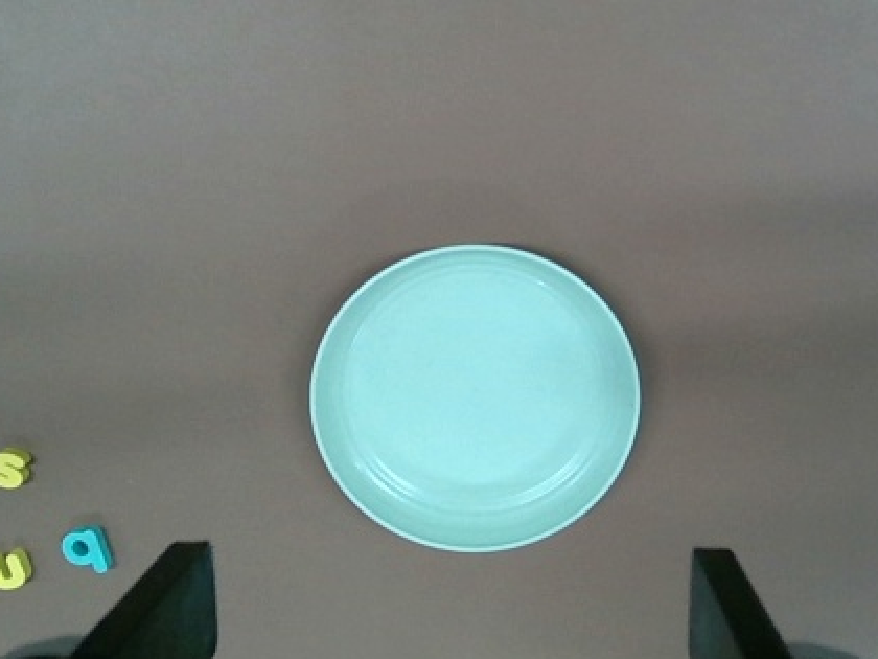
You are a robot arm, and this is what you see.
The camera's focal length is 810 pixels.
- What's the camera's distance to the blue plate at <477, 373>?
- About 50.8 cm.
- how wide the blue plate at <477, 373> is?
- roughly 19.9 cm
